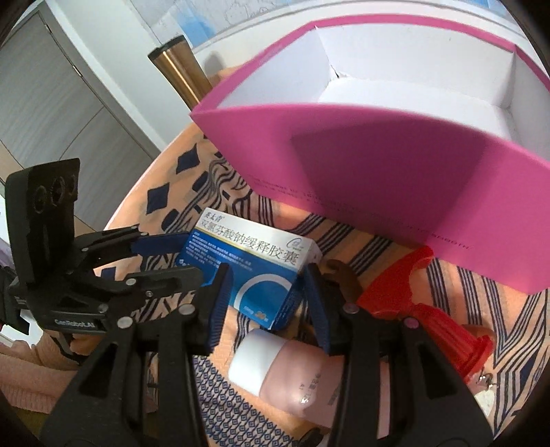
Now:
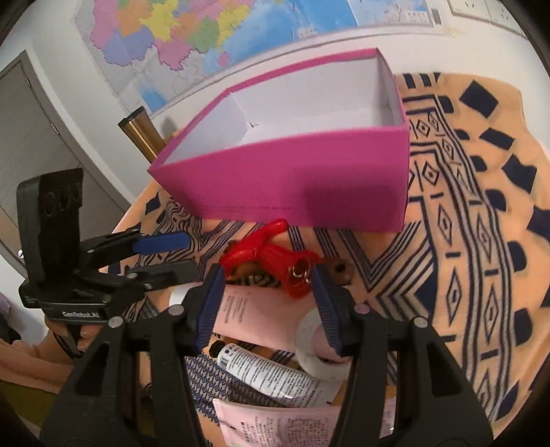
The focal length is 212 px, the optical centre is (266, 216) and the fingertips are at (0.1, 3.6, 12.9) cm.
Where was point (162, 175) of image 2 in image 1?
[209, 123]
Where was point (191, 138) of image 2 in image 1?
[257, 75]
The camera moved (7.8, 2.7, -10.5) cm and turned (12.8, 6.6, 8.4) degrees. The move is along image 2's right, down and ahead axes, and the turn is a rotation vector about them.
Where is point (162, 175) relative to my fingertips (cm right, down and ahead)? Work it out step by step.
Same point in image 1: (209, 123)
Lens distortion: too large to triangulate
Depth ≈ 23.6 cm
Right of the camera ≈ -12.9 cm
Down from the camera ≈ -5.0 cm
Offset = (right, down, depth) − fingertips = (-12.9, -5.0, 23.6) − (0.1, 3.6, 12.9) = (-13.0, -8.6, 10.7) cm
Would closing now pinch that exact spot? no
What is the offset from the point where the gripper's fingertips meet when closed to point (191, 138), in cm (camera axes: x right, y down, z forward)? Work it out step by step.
Same point in image 1: (257, 75)
Lens distortion: too large to triangulate
Depth ≈ 30.5 cm
Right of the camera ≈ -12.0 cm
Down from the camera ≈ -12.4 cm
Offset = (right, down, depth) − fingertips = (-12.0, -12.4, 30.5) − (0.1, 3.6, 12.9) = (-12.1, -16.0, 17.6) cm
Would closing now pinch that exact spot? no
